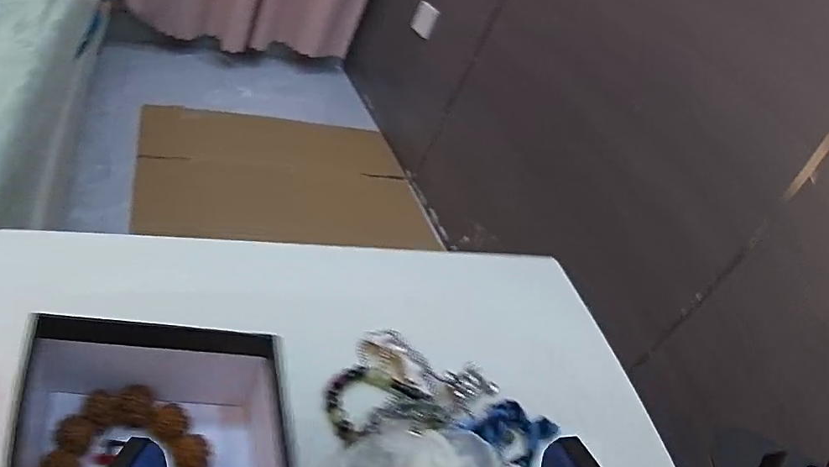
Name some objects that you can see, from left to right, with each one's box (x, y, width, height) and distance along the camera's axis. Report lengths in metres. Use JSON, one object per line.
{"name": "brown cardboard sheet", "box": [131, 106, 310, 143], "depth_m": 1.052}
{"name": "dark beaded bracelet", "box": [325, 365, 127, 81], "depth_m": 0.276}

